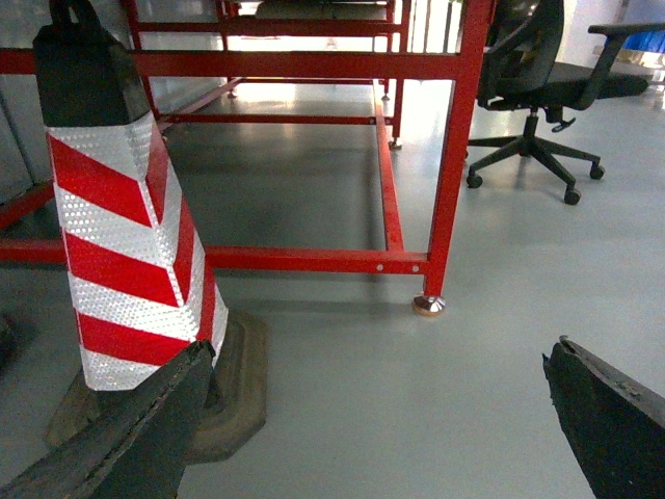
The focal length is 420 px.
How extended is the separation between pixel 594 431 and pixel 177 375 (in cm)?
8.5

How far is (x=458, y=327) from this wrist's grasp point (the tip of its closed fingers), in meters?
0.929

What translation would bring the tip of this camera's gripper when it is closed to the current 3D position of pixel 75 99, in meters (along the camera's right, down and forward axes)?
(-0.338, -0.223, 0.417)

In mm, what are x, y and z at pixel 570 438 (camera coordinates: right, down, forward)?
(51, 39, 91)

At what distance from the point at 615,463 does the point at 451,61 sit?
2.491ft

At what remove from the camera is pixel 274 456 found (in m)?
0.703

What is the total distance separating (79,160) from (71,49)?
5.22 inches

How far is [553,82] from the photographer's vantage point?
1457mm

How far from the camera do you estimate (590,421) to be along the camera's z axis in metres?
0.083

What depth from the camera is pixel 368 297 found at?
1.078 metres

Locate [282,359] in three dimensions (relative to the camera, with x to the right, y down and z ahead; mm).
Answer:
(-121, 214, 893)

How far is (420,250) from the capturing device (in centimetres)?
128.2

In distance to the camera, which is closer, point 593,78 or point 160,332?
point 160,332

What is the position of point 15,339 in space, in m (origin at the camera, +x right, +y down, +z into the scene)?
(-0.727, 0.180, 0.936)

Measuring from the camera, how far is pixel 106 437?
0.070 metres

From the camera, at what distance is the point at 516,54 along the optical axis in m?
1.527

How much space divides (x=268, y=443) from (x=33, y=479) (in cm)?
72.4

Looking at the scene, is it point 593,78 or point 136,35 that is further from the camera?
point 136,35

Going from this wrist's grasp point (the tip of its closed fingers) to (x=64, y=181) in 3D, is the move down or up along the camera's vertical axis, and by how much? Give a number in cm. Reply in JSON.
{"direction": "up", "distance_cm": 12.7}

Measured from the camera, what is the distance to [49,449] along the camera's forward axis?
691mm

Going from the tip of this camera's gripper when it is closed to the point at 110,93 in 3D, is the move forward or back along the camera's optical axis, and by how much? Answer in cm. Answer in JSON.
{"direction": "forward", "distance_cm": 42.1}

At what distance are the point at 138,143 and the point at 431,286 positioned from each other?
691 millimetres

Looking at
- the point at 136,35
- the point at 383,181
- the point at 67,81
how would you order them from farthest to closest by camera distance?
the point at 136,35 → the point at 383,181 → the point at 67,81

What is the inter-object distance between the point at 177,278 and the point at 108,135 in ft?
0.719

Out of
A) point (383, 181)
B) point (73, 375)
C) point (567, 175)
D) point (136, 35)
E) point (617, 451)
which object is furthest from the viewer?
point (136, 35)

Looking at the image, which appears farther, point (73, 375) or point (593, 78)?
point (593, 78)

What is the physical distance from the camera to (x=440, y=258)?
948mm
